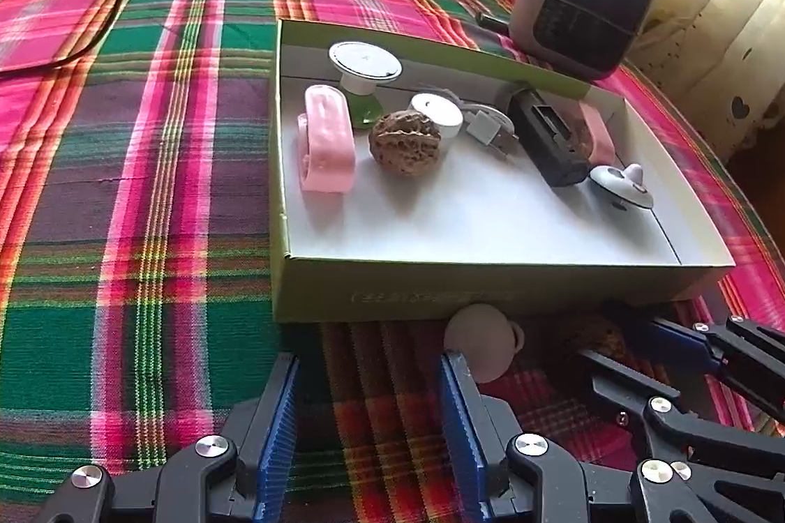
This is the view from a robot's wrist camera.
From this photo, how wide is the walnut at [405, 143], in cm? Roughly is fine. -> 3
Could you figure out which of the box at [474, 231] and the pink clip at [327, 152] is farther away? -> box
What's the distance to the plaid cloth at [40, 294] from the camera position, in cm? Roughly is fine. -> 12
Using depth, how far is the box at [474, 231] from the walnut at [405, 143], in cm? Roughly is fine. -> 5
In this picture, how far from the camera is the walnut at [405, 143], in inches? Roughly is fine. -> 7
